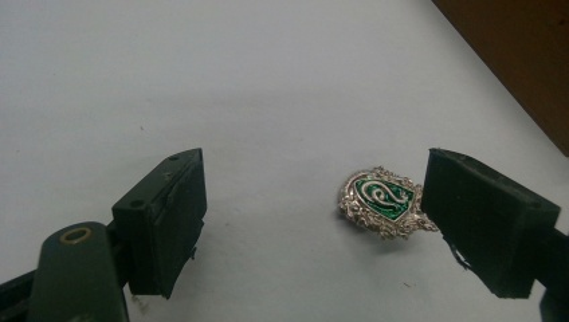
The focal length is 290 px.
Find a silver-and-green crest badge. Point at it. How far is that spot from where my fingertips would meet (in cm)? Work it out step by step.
Where the fingertips would meet: at (310, 166), depth ≈ 11.2 cm
Silver-and-green crest badge: at (380, 195), depth ≈ 12.6 cm
Forward = object depth - fingertip depth = 12.6 - 11.2 = 1.4 cm
Right of the fingertips ≈ 3.2 cm
Down from the fingertips ≈ 1.3 cm
Total distance = √(forward² + right² + down²) = √(1.4² + 3.2² + 1.3²) = 3.7 cm
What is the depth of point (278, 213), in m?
0.118
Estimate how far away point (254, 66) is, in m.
0.158
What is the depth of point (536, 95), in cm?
17.3
